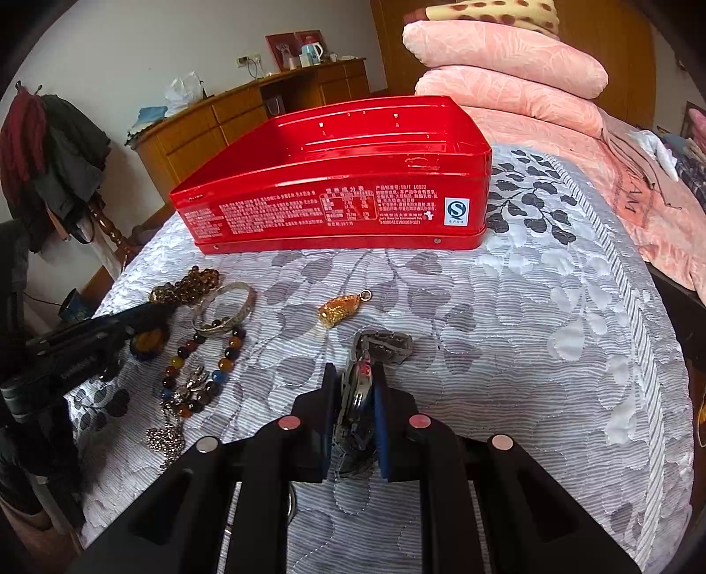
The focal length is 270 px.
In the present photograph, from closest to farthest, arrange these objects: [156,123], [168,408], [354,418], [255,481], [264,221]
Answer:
[255,481] → [354,418] → [168,408] → [264,221] → [156,123]

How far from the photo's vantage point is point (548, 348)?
11.3cm

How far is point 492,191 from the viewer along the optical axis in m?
0.208

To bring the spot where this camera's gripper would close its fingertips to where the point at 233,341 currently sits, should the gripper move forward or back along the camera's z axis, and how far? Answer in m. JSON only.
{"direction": "forward", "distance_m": 0.019}

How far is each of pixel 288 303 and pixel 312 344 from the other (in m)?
0.038

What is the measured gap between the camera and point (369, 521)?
0.083 m

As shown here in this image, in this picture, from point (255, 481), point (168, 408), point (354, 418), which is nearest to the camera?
point (255, 481)

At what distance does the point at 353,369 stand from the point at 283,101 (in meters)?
2.337

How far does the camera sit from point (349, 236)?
0.580 ft

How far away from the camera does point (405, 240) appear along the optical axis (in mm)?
172

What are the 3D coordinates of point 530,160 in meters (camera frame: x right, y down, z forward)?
(0.216, -0.171, 0.245)

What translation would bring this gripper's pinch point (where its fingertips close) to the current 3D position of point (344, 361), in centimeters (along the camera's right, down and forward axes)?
(-0.5, -0.6, 0.5)

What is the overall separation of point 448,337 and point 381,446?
0.078 meters

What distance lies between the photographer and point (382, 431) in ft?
0.237

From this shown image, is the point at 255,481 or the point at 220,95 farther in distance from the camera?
the point at 220,95

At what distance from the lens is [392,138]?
1.016 ft

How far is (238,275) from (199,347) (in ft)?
0.215

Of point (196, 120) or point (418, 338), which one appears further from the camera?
point (196, 120)

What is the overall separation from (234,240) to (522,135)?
672 mm

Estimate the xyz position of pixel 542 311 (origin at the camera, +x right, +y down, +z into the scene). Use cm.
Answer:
(10.8, 0.6, 12.7)

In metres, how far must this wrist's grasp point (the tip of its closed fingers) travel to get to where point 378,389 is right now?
0.037

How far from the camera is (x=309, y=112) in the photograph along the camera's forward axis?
11.78 inches

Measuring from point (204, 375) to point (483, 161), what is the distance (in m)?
0.200

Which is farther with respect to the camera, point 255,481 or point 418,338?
point 418,338

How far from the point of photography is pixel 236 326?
0.515ft

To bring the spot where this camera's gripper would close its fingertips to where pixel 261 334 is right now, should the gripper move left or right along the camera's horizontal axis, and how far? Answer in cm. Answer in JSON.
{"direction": "left", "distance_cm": 5.6}

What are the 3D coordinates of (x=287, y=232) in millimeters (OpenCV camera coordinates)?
(-47, -49, 186)
